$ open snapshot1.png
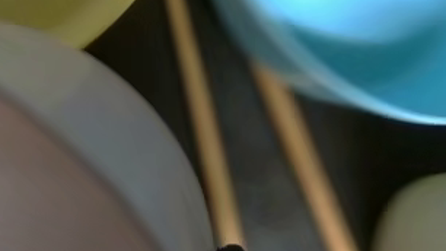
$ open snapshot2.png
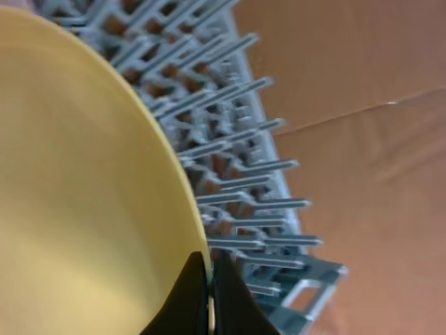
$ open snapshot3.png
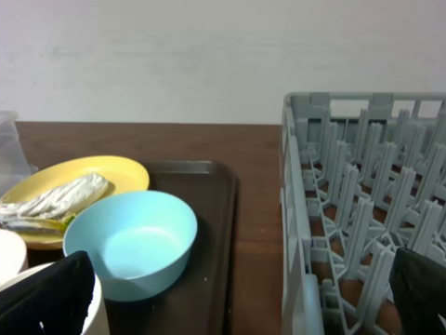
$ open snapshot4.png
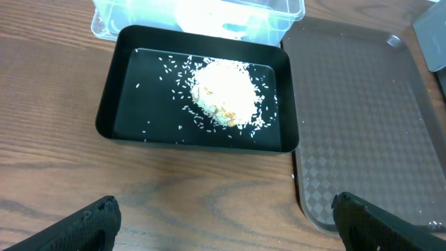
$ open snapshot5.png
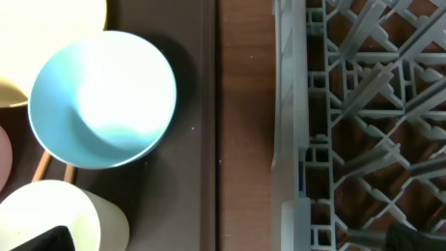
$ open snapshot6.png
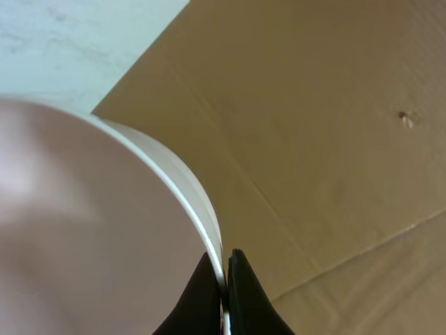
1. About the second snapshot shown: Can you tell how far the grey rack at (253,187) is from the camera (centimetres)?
43.8 centimeters
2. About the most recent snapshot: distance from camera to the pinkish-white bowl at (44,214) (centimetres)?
14.0 centimeters
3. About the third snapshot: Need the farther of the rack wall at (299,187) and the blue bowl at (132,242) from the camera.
the blue bowl
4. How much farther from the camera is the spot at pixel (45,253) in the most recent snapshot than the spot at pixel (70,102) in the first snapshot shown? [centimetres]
5.7 centimeters
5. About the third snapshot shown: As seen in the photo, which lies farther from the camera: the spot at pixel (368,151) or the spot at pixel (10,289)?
the spot at pixel (368,151)
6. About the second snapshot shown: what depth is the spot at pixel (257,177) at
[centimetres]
44.1 centimeters
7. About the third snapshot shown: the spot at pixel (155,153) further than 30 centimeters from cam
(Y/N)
Y
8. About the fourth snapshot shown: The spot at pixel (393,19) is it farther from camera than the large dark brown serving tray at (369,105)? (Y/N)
Y
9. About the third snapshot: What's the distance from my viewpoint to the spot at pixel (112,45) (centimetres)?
55.2 centimeters
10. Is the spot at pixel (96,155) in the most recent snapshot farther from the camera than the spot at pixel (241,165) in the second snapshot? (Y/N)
N
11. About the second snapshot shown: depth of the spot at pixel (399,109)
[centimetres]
40.3 centimeters
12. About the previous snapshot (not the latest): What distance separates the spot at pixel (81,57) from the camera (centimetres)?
26.9 centimeters
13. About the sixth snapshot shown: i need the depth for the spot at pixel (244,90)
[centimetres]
42.1 centimeters
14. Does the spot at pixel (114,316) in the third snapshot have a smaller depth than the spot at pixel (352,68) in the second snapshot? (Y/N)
Y
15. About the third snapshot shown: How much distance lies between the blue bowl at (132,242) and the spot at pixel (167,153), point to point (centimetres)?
22.0 centimeters
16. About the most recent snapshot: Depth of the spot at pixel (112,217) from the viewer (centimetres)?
13.6 centimeters
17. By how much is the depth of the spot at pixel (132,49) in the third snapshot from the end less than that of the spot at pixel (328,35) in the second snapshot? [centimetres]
5.8 centimeters
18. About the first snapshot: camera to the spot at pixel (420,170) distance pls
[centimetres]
17.3 centimeters
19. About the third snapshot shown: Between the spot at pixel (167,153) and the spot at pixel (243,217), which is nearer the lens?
the spot at pixel (243,217)
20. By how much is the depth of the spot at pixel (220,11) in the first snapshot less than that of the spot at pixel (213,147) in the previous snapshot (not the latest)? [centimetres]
13.2 centimeters
